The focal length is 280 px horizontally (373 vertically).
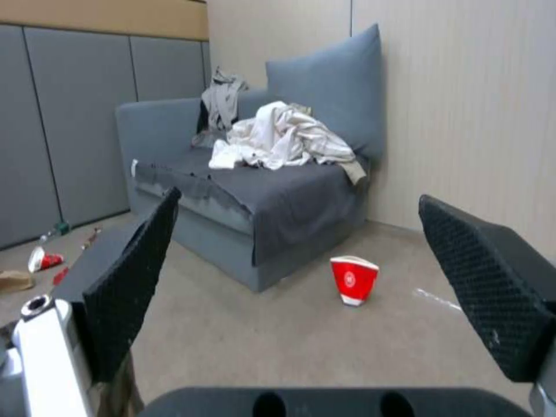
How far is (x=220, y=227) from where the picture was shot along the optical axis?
1082 mm

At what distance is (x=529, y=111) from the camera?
0.96m

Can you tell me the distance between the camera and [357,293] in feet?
2.92

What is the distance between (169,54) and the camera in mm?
1984

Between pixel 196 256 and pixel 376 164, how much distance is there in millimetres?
917

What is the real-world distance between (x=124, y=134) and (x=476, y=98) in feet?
5.97

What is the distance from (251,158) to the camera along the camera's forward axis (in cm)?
121.0

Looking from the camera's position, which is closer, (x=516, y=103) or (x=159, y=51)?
(x=516, y=103)

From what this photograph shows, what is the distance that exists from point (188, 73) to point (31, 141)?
3.289ft

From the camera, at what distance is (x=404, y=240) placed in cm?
124.8

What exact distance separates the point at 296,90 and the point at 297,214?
2.047 ft

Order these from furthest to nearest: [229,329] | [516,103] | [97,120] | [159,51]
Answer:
[159,51] > [97,120] > [516,103] > [229,329]

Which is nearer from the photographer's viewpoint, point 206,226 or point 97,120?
point 206,226

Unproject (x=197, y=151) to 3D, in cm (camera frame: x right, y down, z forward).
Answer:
(-48.7, -26.9, 171.5)

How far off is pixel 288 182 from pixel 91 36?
1492 millimetres

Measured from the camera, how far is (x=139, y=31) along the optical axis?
183.8 cm

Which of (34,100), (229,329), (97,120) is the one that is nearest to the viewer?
(229,329)

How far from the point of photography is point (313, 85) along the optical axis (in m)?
1.36

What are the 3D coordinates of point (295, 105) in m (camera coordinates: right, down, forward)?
(0.082, -0.370, 1.331)

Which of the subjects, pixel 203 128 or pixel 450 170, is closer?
pixel 450 170

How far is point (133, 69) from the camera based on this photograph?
6.041ft

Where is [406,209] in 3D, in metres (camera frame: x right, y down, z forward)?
(0.603, -0.003, 1.319)

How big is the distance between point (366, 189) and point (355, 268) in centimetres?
52.5
